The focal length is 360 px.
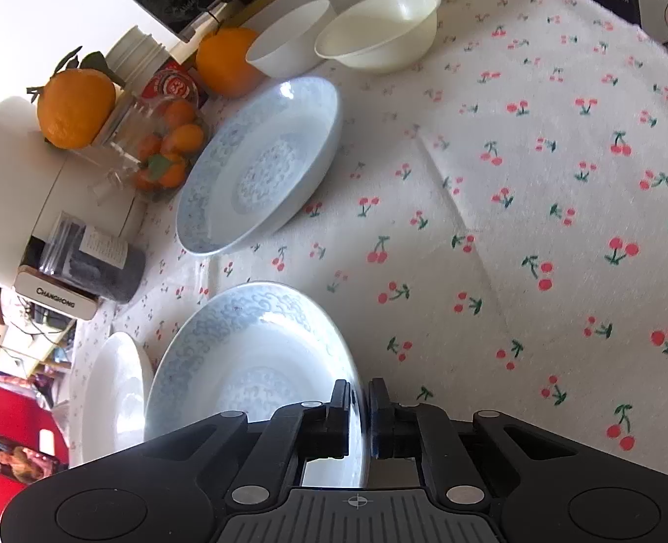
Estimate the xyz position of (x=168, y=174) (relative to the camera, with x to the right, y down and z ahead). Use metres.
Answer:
(-0.190, -0.114, 0.383)

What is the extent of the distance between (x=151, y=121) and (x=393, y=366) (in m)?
0.38

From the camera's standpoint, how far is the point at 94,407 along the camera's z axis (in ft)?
1.03

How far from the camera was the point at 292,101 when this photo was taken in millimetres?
308

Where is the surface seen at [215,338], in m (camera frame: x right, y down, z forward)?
(-0.070, 0.038, 0.206)

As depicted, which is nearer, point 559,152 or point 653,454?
point 653,454

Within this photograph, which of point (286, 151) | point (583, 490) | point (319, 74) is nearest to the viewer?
point (583, 490)

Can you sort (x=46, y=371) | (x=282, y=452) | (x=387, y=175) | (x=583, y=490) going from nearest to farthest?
1. (x=583, y=490)
2. (x=282, y=452)
3. (x=387, y=175)
4. (x=46, y=371)

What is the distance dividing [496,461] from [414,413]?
0.097 feet

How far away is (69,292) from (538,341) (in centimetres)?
44.4

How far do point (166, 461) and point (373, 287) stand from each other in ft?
0.48

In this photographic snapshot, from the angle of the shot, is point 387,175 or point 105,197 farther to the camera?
point 105,197

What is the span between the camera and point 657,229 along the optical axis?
0.12 meters

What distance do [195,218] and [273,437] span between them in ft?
0.90

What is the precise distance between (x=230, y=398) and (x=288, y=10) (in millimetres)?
473

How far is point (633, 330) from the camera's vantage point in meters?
0.11

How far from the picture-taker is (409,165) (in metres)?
0.22

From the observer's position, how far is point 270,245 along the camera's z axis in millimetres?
261

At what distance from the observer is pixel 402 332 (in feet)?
0.57

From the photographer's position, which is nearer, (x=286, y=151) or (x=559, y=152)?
(x=559, y=152)

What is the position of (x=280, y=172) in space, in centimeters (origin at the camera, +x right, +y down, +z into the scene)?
(-4.2, -7.8, 28.2)

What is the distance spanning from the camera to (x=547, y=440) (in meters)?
0.07

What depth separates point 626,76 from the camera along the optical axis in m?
0.15
